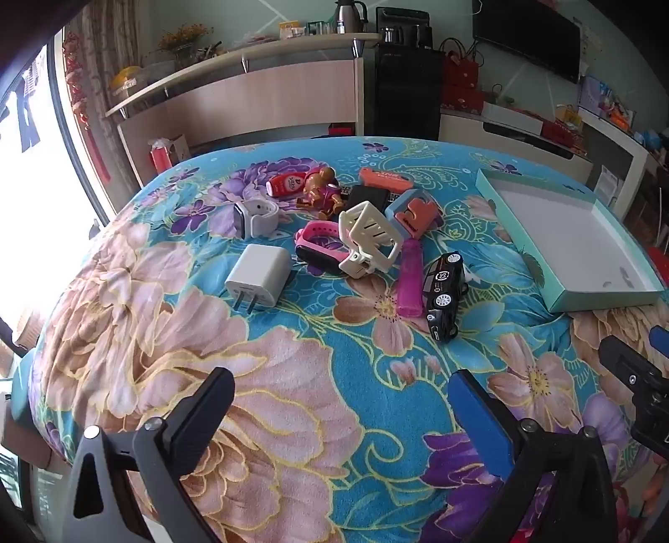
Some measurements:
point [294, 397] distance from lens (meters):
0.148
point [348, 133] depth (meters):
1.296
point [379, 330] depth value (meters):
0.176
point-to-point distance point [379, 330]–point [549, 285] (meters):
0.161
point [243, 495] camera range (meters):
0.108
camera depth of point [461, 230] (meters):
0.250
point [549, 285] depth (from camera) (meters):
0.171
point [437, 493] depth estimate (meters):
0.105
